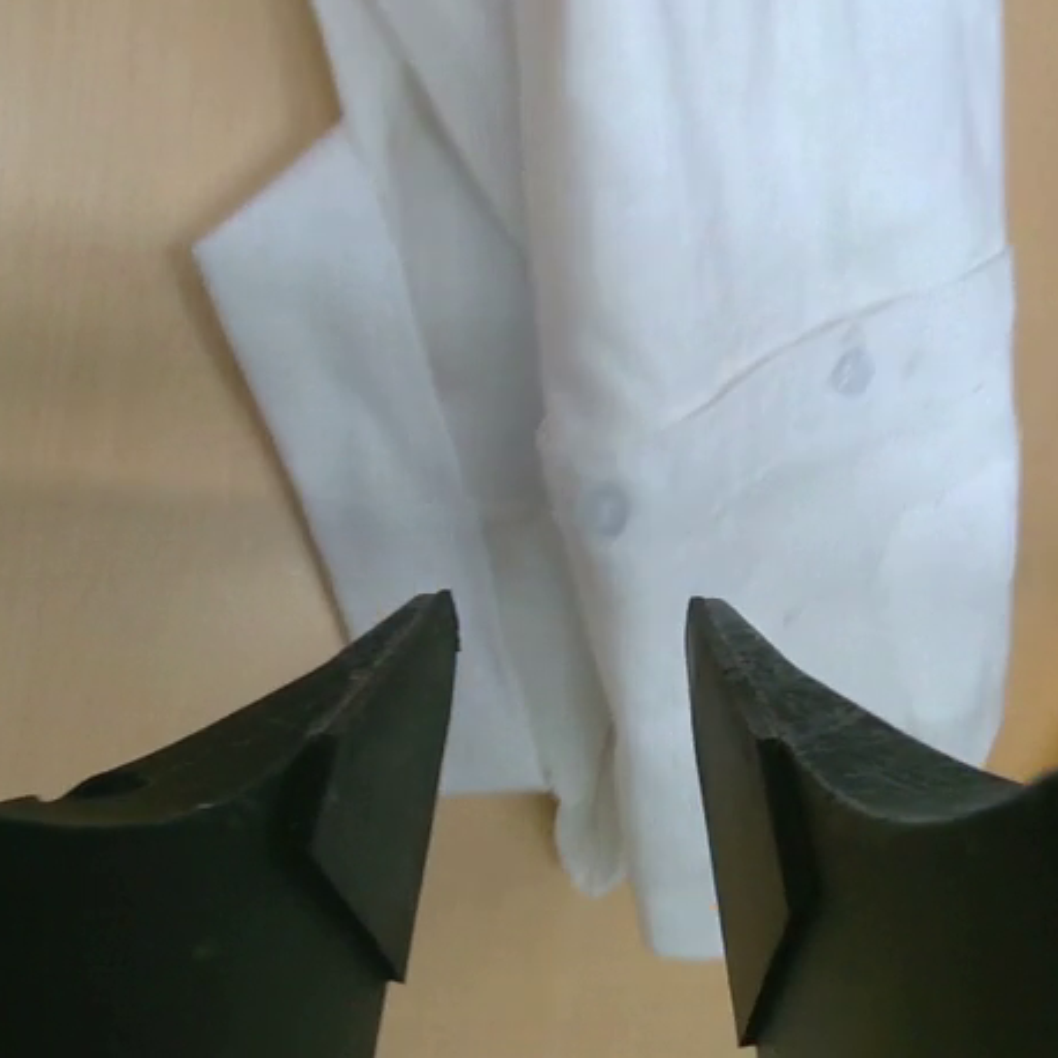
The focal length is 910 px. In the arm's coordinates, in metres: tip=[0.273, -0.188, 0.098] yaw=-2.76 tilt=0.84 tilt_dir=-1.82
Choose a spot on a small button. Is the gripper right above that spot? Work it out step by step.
Small button: pixel (853, 375)
Spot straight below the gripper: (386, 513)
Offset right in the image ≈ 0.112 m
Offset up in the image ≈ 0.029 m
Image right, in the arm's axes = (cos(yaw), sin(yaw)) = (cos(-2.76), sin(-2.76)) = (-0.928, -0.372)
Image up, in the arm's axes = (-sin(yaw), cos(yaw)) = (0.372, -0.928)
Move = offset right × image right + offset up × image up = 0.112 × (-0.928, -0.372) + 0.029 × (0.372, -0.928) = (-0.093, -0.069) m
Goal = tip + move = (0.273, -0.188) + (-0.093, -0.069) = (0.180, -0.257) m
Distance to move = √((-0.093)² + (-0.069)²) = 0.116 m
Lined up (within 0.02 m)? 0.116 ≥ 0.02, so no
